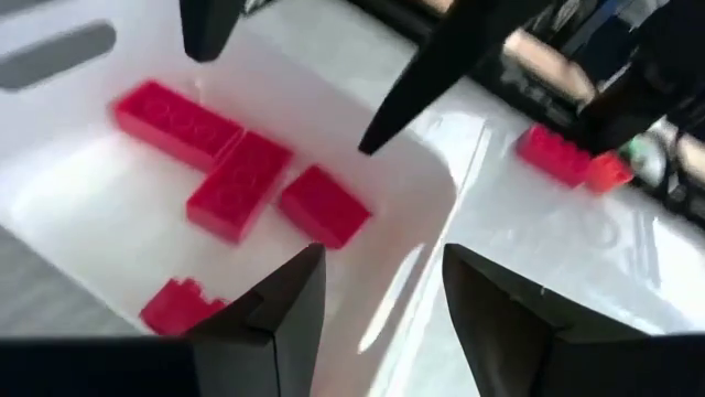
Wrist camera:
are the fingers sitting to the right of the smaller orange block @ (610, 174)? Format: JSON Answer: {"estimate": false}
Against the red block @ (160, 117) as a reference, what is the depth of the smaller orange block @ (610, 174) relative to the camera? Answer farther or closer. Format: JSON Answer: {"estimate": "farther"}
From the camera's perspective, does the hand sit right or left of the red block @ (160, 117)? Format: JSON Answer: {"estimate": "right"}
